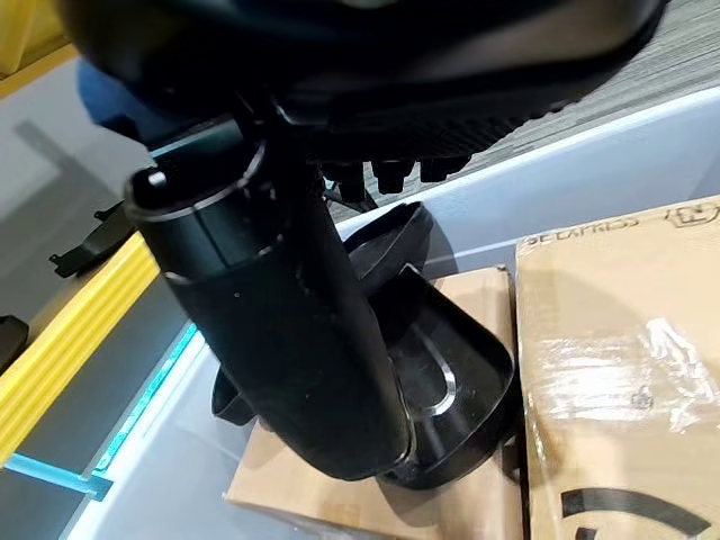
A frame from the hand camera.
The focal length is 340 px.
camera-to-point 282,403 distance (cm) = 7.6
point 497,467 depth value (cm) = 22.3
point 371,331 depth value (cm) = 8.4
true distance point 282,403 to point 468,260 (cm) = 32.5
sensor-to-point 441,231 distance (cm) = 35.3
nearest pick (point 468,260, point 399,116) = point 399,116
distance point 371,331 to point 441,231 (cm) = 28.9
